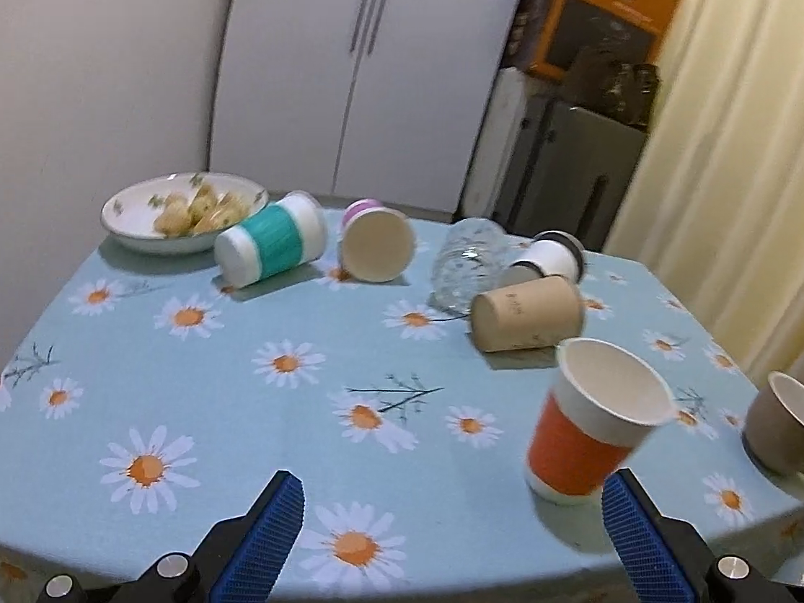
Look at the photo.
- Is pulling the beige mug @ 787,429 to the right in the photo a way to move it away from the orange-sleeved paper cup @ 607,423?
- yes
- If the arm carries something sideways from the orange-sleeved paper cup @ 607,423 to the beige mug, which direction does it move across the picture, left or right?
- right
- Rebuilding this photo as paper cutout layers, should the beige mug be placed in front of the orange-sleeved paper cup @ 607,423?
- no
